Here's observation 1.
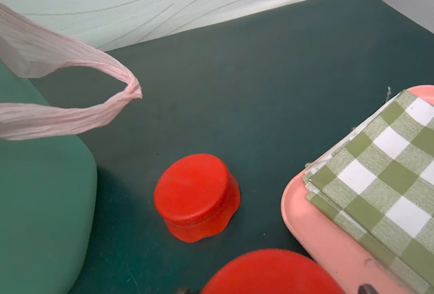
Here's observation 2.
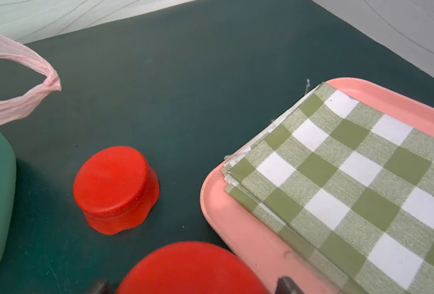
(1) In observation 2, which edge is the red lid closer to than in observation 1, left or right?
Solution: left
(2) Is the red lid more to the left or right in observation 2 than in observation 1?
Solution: left
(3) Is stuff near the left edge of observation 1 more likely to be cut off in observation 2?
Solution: yes
